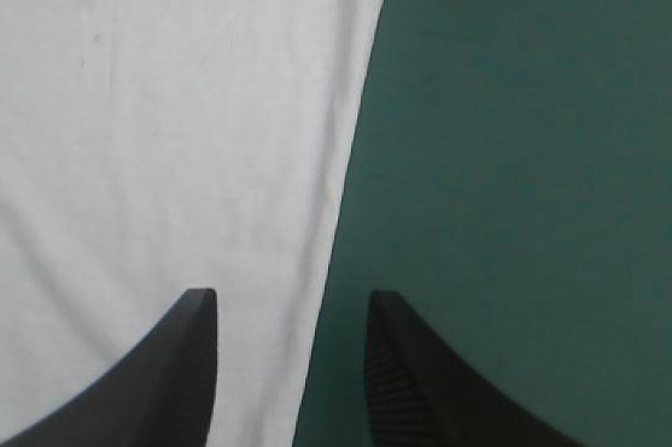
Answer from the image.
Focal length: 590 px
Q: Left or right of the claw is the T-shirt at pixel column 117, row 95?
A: Left
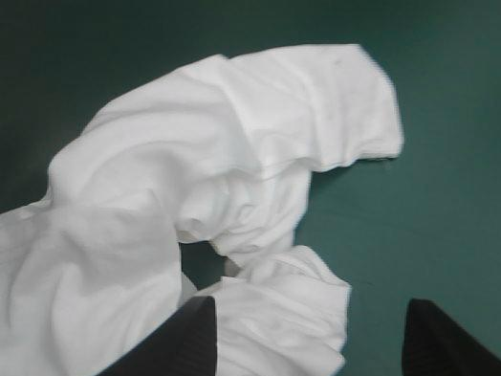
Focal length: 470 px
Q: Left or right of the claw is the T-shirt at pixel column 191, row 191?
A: Left
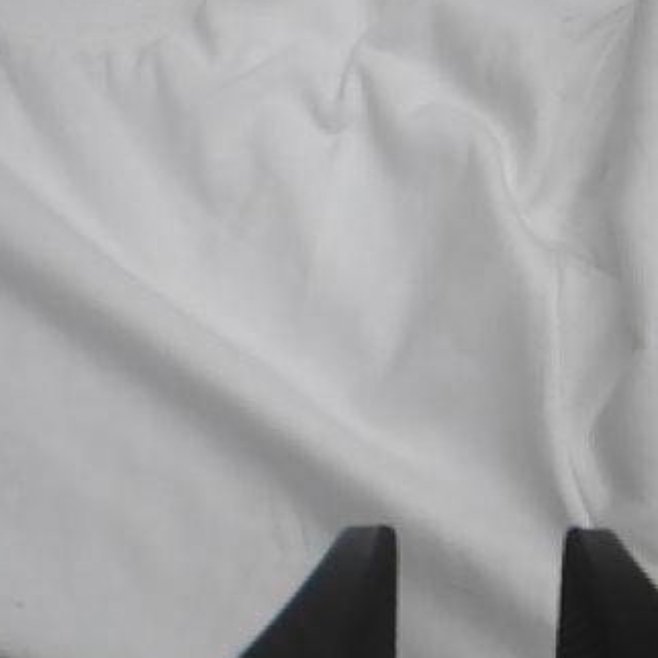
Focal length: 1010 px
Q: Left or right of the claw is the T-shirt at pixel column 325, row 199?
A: Left
